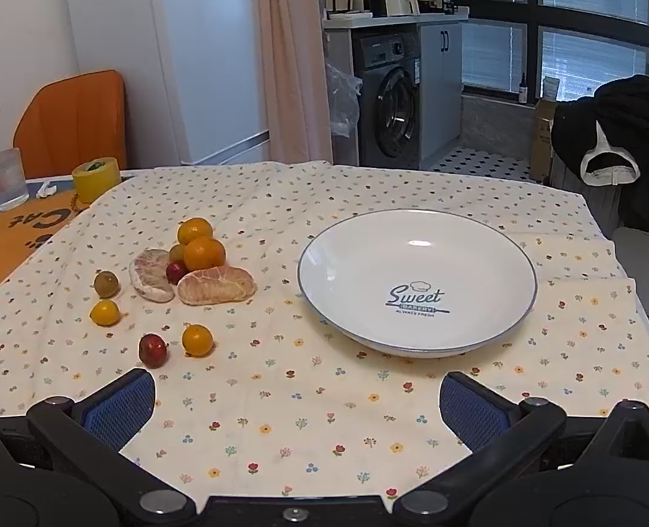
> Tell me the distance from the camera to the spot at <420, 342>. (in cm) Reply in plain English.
The camera is separated from the spot at <420, 342> by 34.3 cm.
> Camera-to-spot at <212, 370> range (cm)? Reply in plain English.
Along the camera's viewing axis, the spot at <212, 370> is 33.0 cm out.
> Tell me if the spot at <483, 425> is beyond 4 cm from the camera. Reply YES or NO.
YES
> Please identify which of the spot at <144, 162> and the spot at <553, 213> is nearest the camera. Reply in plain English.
The nearer to the camera, of the spot at <144, 162> and the spot at <553, 213>, is the spot at <553, 213>.
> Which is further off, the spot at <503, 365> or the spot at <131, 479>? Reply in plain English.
Depth comparison of the spot at <503, 365> and the spot at <131, 479>: the farther is the spot at <503, 365>.
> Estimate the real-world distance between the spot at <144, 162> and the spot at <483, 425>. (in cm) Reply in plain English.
Taking depth into account, the spot at <144, 162> and the spot at <483, 425> are 132.2 cm apart.
